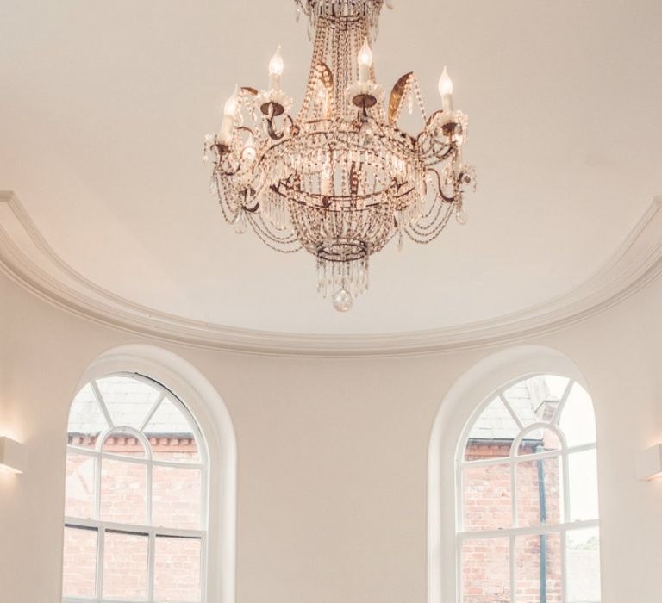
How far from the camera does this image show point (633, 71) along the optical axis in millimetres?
3193

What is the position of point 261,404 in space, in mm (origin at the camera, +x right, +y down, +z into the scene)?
(-484, 718, 6582)

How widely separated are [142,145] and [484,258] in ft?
6.92

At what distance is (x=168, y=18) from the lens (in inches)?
115

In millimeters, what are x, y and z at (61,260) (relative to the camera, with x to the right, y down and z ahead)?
(-1423, -216, 4984)

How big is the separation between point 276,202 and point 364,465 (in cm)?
382

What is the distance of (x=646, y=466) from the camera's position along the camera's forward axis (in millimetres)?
4781

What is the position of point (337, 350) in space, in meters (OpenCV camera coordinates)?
(0.05, 0.35, 6.69)

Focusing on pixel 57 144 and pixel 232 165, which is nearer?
pixel 232 165

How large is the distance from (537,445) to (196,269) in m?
2.66

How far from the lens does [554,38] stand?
3010 mm

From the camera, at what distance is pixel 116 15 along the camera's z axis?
291 centimetres

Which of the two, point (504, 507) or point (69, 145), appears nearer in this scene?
point (69, 145)

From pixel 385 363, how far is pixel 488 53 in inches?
150

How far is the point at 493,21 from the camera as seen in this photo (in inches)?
115

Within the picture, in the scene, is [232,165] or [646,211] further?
[646,211]

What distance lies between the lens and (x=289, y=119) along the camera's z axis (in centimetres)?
278

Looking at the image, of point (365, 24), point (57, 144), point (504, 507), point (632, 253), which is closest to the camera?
point (365, 24)

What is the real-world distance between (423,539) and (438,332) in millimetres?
1385

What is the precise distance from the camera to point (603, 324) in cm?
553

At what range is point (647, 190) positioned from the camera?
13.6ft

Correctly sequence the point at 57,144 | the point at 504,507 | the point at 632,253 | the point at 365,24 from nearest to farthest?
the point at 365,24 → the point at 57,144 → the point at 632,253 → the point at 504,507

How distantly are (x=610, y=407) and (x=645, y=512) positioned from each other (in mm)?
695
